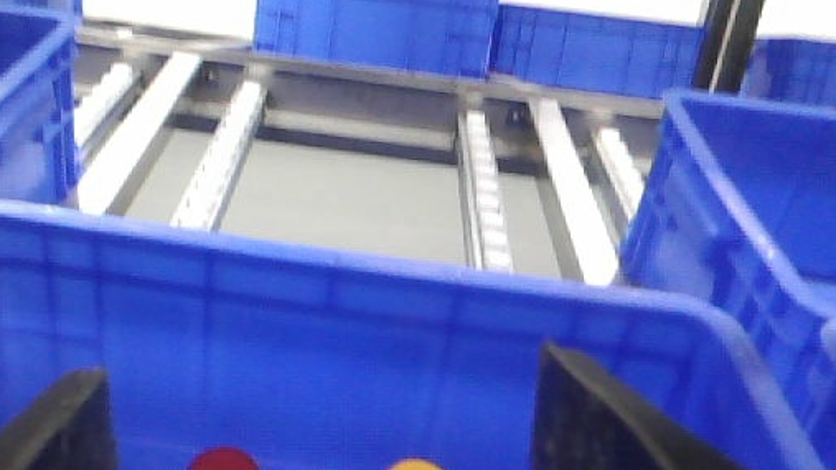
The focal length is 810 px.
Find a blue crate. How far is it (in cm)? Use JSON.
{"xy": [332, 17], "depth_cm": 133.5}
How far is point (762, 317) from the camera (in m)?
0.484
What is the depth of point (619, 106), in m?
1.044
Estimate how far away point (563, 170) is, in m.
0.898
